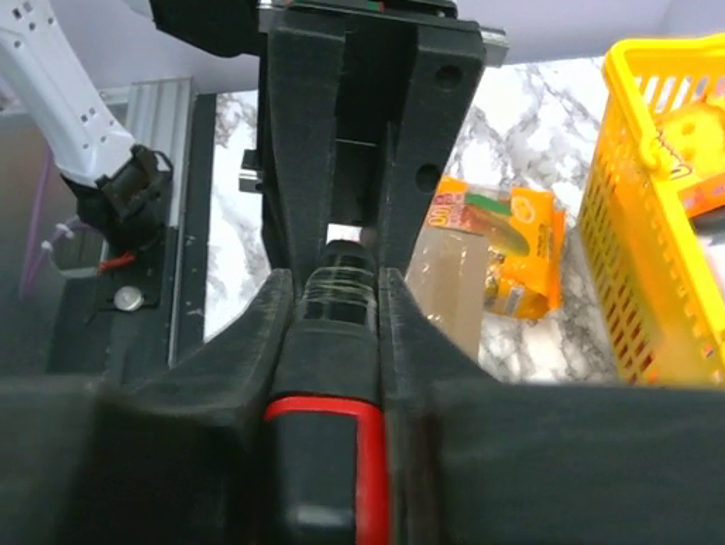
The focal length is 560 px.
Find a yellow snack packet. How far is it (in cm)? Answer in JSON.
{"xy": [521, 223], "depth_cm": 58.6}
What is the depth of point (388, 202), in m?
0.18
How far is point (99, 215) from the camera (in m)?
0.58
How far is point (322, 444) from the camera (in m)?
0.08
